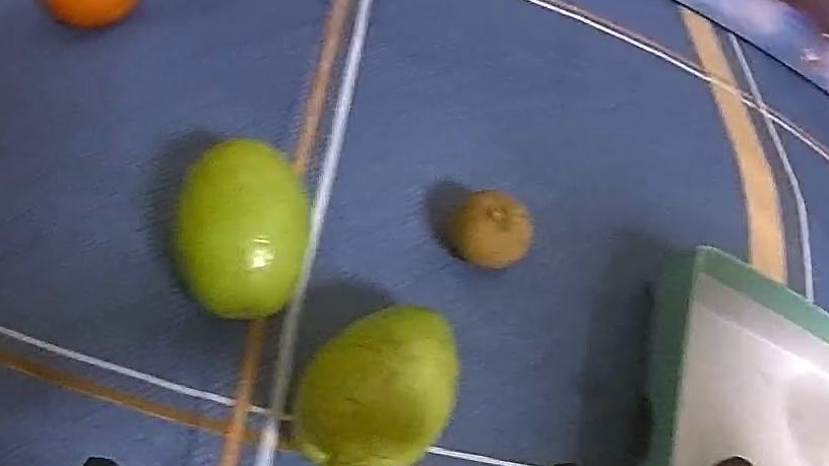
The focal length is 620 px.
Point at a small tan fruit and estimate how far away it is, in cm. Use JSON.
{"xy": [494, 225], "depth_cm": 19.0}
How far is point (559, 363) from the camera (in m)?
0.197
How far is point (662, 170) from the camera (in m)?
0.241
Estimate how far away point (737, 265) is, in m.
0.196
